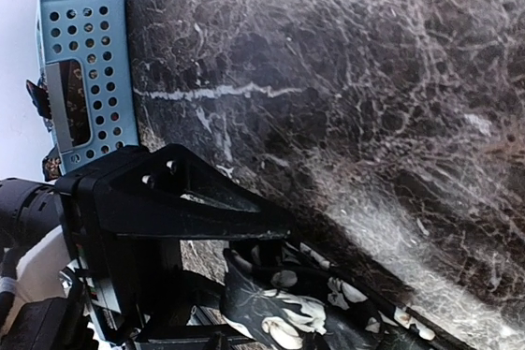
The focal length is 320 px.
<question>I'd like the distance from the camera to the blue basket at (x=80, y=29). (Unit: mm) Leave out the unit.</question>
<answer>230</answer>
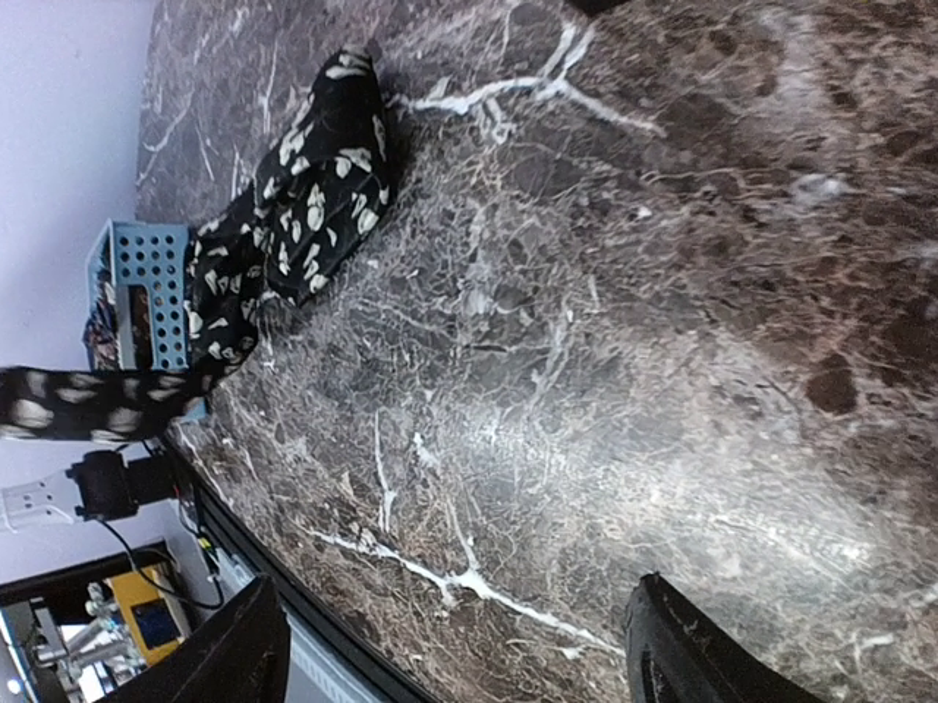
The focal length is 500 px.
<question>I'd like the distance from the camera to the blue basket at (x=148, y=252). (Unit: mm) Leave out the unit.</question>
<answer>403</answer>
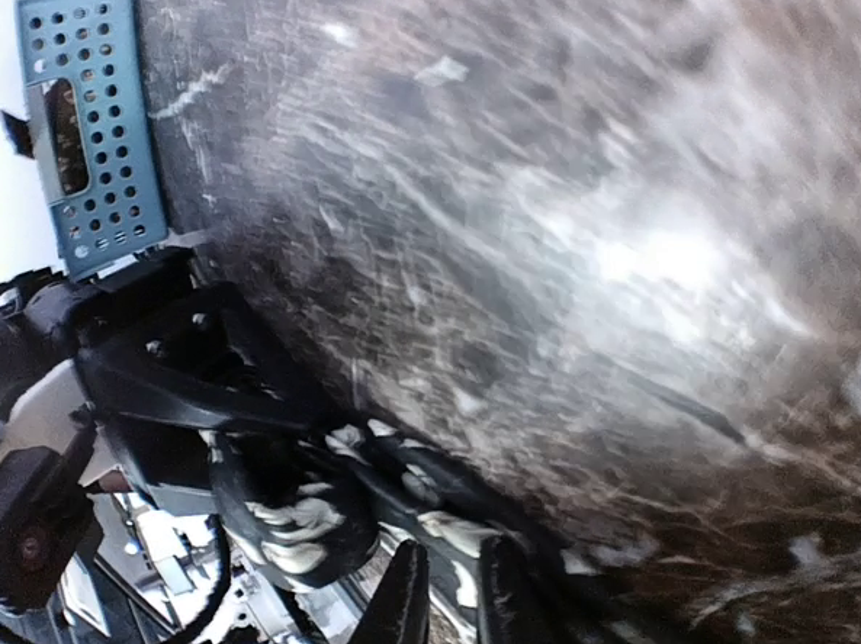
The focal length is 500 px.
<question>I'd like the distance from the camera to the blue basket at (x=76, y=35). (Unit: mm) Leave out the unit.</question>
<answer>227</answer>
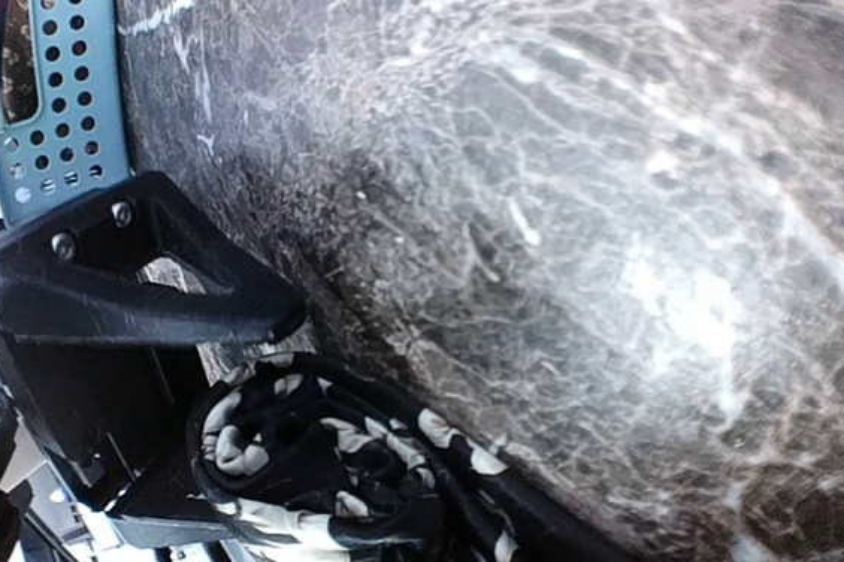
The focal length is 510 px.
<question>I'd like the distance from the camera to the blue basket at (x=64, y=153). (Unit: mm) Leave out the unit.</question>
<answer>235</answer>
